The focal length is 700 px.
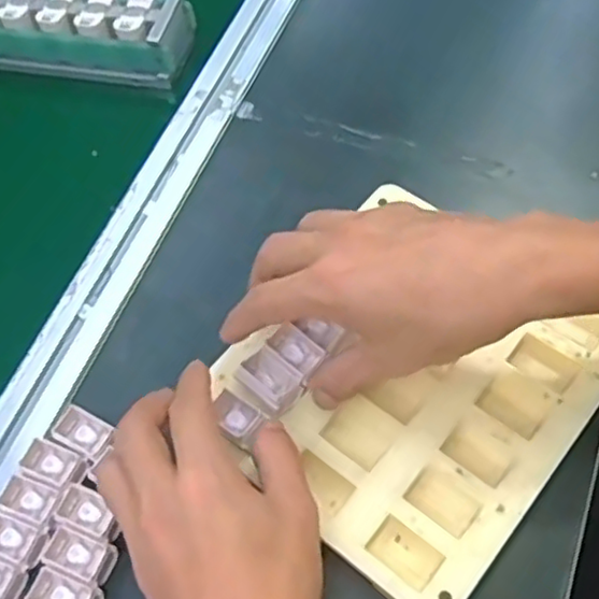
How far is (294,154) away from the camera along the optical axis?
0.499 m

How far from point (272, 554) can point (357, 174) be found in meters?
0.281

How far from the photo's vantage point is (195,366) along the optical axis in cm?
35.2

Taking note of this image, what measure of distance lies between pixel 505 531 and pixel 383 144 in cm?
27.5

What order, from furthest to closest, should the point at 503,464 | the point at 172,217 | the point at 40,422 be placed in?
the point at 172,217, the point at 40,422, the point at 503,464

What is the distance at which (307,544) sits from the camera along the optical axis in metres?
0.294

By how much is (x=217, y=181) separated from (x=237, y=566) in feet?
0.966

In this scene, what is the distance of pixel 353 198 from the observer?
471mm

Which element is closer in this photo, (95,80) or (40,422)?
(40,422)

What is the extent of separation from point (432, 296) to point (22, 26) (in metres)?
0.433

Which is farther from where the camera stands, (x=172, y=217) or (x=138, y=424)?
(x=172, y=217)

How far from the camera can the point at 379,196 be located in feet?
1.463

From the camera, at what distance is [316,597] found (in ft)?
0.922

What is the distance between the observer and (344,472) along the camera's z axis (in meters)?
0.357

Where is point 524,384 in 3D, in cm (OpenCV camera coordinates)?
(12.1, 4.6, 37.5)

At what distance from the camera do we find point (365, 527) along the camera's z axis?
343 millimetres

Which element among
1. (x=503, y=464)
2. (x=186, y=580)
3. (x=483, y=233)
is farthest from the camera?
(x=503, y=464)

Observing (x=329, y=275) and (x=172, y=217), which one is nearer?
(x=329, y=275)

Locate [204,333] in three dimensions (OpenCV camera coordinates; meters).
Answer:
(-0.059, 0.022, 0.439)

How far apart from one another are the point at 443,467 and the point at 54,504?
0.210 m

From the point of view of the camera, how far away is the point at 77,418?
0.408 m

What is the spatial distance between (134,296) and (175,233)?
2.04 inches

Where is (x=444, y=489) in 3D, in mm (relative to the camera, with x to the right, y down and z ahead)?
(74, 97, 350)
